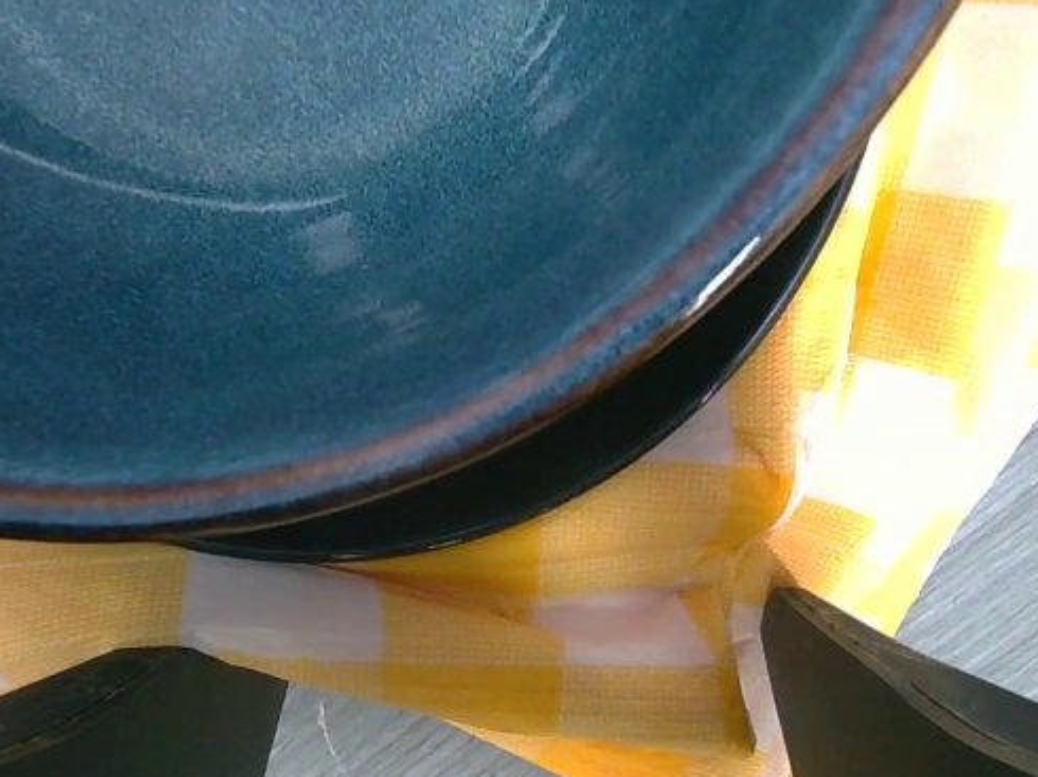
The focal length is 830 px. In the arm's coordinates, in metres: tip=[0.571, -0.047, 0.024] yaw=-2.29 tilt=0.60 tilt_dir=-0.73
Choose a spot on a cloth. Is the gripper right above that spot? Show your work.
Cloth: at (587, 640)
Where the gripper would land: (525, 602)
Gap right in the image ≈ 0.011 m
Gap up in the image ≈ 0.000 m
Image right, in the arm's axes = (cos(yaw), sin(yaw)) = (cos(-2.29), sin(-2.29)) = (-0.659, -0.752)
Image up, in the arm's axes = (-sin(yaw), cos(yaw)) = (0.752, -0.659)
Move = gap right × image right + gap up × image up = 0.011 × (-0.659, -0.752) + 0.000 × (0.752, -0.659) = (-0.007, -0.008) m
Goal = tip + move = (0.571, -0.047) + (-0.007, -0.008) = (0.564, -0.055) m
Length of the move = √((-0.007)² + (-0.008)²) = 0.011 m
Lined up (within 0.02 m)? 0.011 < 0.02, so yes
